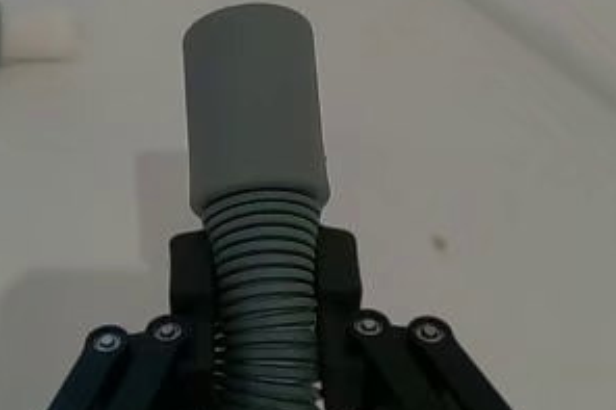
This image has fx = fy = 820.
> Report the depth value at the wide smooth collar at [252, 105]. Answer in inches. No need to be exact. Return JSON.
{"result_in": 7}
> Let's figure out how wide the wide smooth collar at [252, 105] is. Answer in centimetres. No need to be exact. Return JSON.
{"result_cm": 3}
